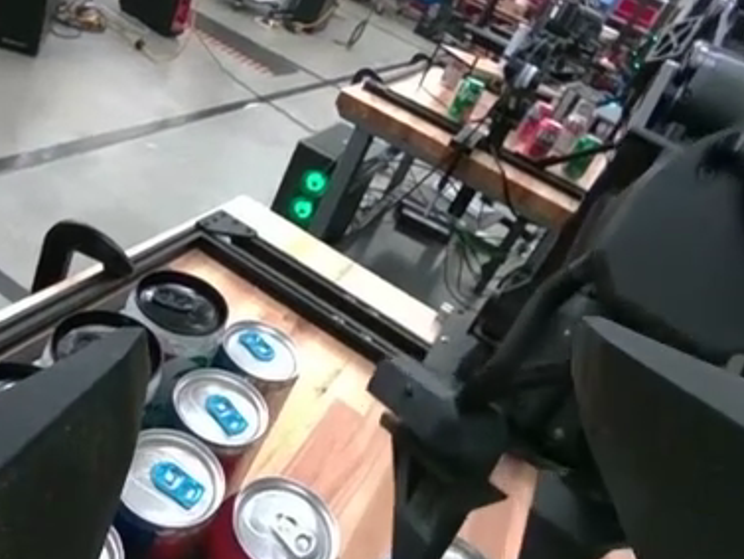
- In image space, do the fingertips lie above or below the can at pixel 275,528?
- above
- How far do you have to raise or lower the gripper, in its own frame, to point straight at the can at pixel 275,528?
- 173 mm down
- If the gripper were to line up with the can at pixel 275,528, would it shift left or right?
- left
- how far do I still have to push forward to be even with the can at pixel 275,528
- 141 mm
